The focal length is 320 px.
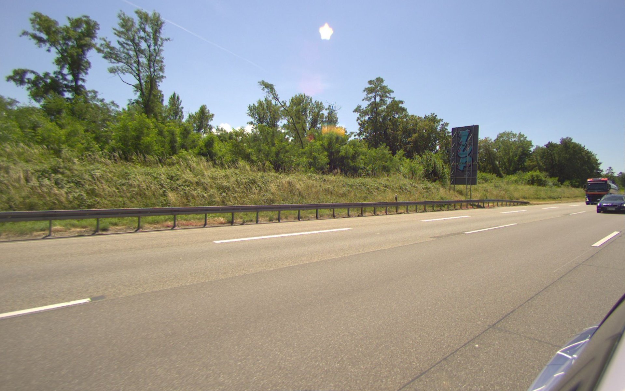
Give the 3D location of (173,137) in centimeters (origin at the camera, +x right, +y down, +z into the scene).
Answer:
(-1009, -389, 2411)

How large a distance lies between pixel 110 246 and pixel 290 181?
12962 mm

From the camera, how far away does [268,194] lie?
735 inches

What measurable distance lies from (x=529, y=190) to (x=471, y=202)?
22.9m

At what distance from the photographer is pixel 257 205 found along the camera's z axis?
15.7m

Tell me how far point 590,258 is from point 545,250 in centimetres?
106

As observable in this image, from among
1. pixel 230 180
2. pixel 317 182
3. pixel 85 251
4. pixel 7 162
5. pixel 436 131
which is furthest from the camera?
pixel 436 131

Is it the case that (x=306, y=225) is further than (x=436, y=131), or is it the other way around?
(x=436, y=131)

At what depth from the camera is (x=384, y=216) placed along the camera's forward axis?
19.7 m

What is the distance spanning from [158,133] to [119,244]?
713 inches

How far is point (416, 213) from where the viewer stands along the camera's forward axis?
2266 centimetres

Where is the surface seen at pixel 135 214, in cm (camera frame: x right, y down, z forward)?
(-655, 82, 1226)

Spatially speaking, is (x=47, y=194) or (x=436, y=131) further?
(x=436, y=131)

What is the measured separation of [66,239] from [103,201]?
3693 millimetres

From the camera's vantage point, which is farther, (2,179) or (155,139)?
(155,139)

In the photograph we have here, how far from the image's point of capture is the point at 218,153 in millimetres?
27284

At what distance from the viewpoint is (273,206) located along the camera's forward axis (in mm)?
16414

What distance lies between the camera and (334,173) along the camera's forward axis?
101 feet

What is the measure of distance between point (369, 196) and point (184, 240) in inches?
670

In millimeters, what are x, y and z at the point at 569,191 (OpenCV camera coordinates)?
(54144, -162, 67077)

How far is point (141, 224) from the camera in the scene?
12665 mm

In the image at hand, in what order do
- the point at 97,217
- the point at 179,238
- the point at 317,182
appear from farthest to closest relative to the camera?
the point at 317,182 → the point at 97,217 → the point at 179,238

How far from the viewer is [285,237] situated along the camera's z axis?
10.7 m
